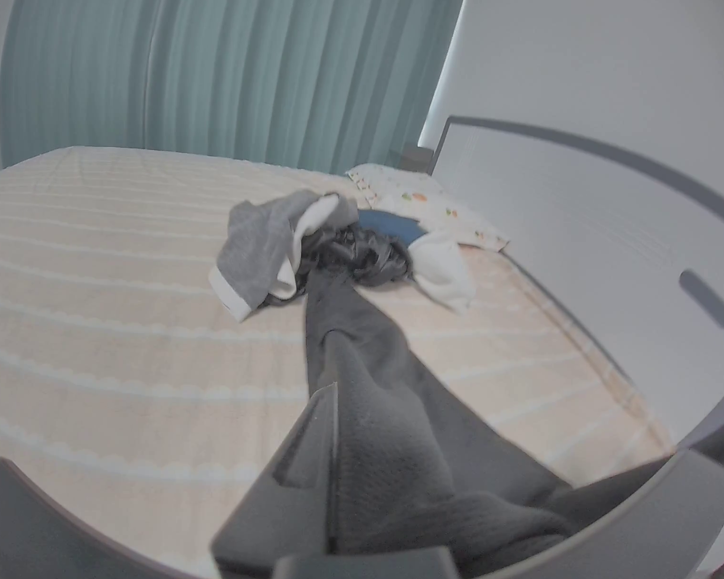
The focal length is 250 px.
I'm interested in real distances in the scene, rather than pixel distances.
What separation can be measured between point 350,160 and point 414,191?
2.895 ft

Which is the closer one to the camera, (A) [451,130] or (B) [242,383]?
(B) [242,383]

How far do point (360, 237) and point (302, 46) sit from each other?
1.35 meters

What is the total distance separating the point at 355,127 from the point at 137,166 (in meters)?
1.19

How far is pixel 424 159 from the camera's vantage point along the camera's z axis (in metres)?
1.25

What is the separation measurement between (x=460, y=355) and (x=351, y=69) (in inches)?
59.71

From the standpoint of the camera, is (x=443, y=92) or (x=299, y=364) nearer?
(x=299, y=364)

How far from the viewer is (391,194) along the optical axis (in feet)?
2.44

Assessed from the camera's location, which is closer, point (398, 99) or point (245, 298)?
point (245, 298)

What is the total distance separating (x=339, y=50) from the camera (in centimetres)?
98.1

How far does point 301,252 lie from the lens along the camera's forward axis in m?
0.34

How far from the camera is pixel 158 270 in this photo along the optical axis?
29.6cm

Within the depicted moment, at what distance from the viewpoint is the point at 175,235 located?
1.224ft

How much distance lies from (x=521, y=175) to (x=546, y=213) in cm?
17.4

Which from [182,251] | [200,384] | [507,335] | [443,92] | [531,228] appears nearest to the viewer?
[200,384]

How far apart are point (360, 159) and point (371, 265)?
1.33 meters

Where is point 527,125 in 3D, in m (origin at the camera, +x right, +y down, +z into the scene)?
(0.588, -0.546, 0.654)

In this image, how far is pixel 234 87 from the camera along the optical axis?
0.98 meters

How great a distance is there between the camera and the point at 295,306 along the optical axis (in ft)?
1.12

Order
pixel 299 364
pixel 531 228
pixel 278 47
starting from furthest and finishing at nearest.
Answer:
pixel 278 47 > pixel 531 228 > pixel 299 364

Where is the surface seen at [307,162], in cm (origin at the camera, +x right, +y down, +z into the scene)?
(-32.7, -77.6, 136.2)

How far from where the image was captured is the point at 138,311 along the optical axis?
235mm

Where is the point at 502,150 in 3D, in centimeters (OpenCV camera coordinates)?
(53.3, -49.9, 76.4)
